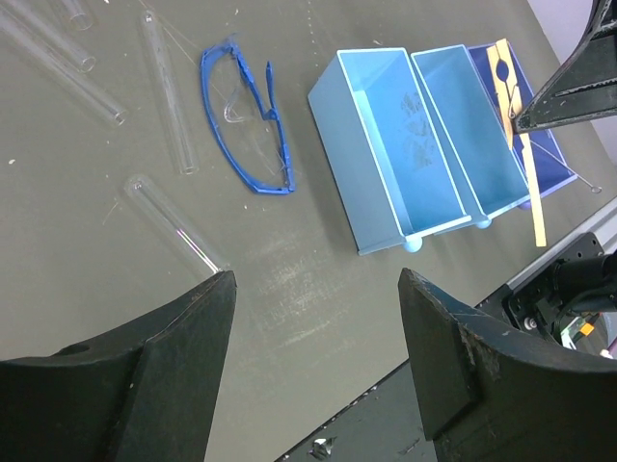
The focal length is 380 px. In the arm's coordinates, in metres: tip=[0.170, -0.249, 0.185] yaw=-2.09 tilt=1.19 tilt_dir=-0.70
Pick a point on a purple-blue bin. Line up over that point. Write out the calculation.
Purple-blue bin: pixel (553, 175)
Going straight down, the gripper lands at: (230, 311)
Gap right in the image ≈ 0.332 m
Gap up in the image ≈ 0.152 m
Image right, in the arm's axes = (cos(yaw), sin(yaw)) = (cos(-2.09), sin(-2.09)) = (-0.496, -0.868)
Image up, in the arm's axes = (-sin(yaw), cos(yaw)) = (0.868, -0.496)
Move = gap right * image right + gap up * image up = 0.332 * (-0.496, -0.868) + 0.152 * (0.868, -0.496) = (-0.033, -0.364) m
Target = tip + move = (0.170, -0.249) + (-0.033, -0.364) = (0.137, -0.613) m
Length of the move = sqrt((-0.033)^2 + (-0.364)^2) = 0.365 m
Already lined up (within 0.02 m)? 0.365 >= 0.02, so no
